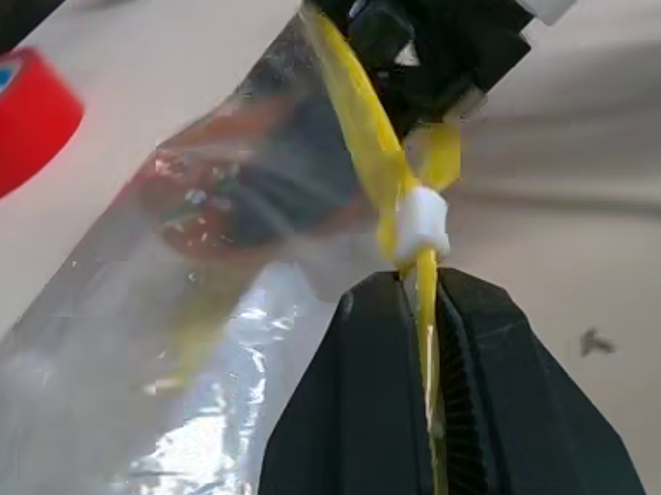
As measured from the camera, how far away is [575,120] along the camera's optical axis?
210mm

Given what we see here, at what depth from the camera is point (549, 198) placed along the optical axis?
7.61 inches

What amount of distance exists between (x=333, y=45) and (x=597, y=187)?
0.296 feet

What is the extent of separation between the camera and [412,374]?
70mm

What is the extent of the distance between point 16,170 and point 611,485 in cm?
40.7

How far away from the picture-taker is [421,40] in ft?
0.496

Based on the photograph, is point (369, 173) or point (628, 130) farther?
point (628, 130)

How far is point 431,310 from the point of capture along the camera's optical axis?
8.7 cm

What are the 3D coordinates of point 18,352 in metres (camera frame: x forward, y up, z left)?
(0.266, -0.041, 0.121)

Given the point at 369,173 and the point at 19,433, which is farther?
the point at 19,433

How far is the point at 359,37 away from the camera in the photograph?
14.9cm

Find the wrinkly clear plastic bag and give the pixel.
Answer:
(127, 392)

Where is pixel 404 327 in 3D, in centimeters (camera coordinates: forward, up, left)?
(7.8, -0.9, -0.8)

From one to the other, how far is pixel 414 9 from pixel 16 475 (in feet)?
0.598

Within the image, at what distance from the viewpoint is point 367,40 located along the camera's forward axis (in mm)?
149

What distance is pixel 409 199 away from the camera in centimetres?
9.7

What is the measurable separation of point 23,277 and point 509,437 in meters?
0.300

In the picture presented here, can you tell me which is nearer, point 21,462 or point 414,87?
point 414,87
